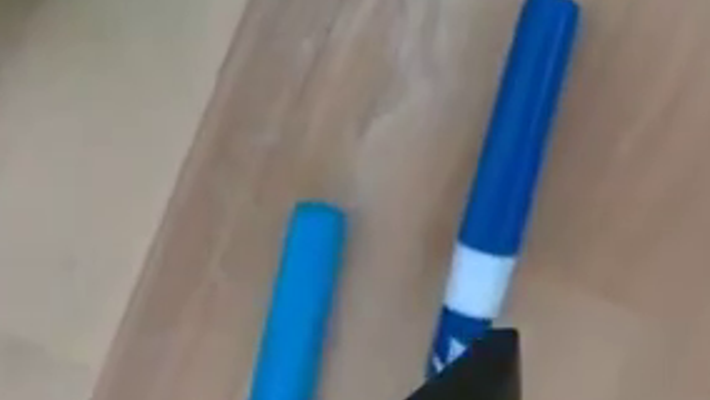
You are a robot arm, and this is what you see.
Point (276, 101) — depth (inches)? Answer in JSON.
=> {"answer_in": 6.2}
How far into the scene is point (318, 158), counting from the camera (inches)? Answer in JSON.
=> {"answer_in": 6.3}
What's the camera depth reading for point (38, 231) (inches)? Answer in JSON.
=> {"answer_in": 6.8}
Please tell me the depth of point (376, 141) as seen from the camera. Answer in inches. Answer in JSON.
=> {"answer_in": 6.2}
